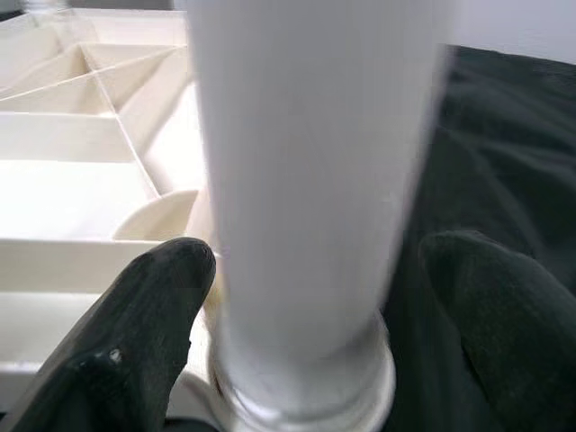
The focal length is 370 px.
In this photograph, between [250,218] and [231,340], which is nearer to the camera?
[250,218]

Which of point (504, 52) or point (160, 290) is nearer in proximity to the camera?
point (160, 290)

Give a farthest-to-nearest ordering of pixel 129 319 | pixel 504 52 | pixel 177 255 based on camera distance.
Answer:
pixel 504 52, pixel 177 255, pixel 129 319

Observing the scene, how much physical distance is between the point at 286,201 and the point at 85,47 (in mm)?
386

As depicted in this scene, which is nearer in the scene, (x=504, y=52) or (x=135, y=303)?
(x=135, y=303)

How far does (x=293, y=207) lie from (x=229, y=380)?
0.199 ft

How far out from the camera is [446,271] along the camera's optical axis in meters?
0.087

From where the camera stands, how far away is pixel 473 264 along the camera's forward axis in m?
0.078

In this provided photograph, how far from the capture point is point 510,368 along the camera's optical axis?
0.064 meters

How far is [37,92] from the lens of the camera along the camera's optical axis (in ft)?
0.864

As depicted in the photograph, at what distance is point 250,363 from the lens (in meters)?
0.094

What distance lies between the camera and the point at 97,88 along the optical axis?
0.282 meters

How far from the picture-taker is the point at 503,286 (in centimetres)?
6.9

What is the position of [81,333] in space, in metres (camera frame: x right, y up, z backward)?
(-0.033, -0.019, -0.059)

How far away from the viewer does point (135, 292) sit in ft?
0.214

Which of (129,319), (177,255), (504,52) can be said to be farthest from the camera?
(504,52)

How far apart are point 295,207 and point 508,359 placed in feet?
0.153

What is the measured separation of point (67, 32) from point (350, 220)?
0.450 m

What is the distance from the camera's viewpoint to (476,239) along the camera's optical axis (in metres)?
0.084

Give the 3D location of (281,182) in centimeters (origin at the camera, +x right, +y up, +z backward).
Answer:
(-0.1, 0.5, -6.1)

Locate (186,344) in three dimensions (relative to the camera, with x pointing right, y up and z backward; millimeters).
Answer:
(-23, -30, -85)

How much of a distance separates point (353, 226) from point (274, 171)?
0.019 meters

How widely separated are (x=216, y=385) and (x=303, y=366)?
27 millimetres
